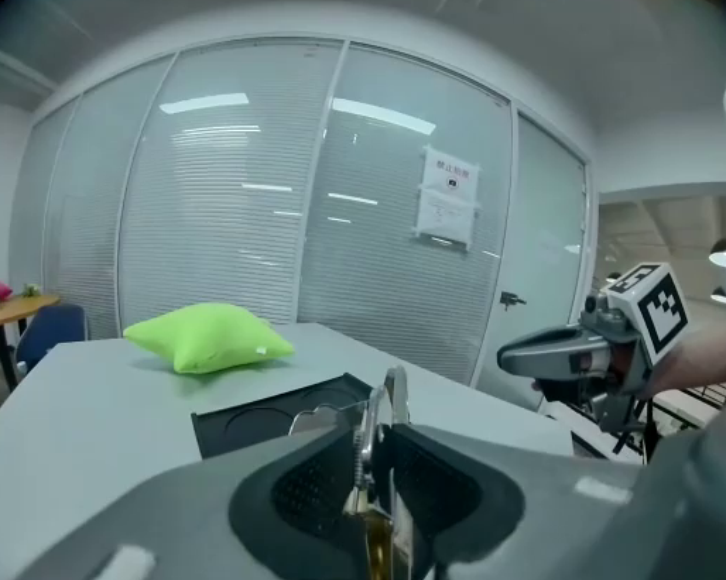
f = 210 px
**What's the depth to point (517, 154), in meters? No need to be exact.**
Roughly 1.04 m from the viewpoint.

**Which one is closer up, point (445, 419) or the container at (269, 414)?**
The container at (269, 414) is closer to the camera.

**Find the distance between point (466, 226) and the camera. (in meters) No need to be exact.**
The depth is 1.05 m.

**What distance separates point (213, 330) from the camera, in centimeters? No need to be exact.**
I'd estimate 37 cm.

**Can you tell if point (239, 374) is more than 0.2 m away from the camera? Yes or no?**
yes

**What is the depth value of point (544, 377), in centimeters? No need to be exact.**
I'd estimate 15 cm.

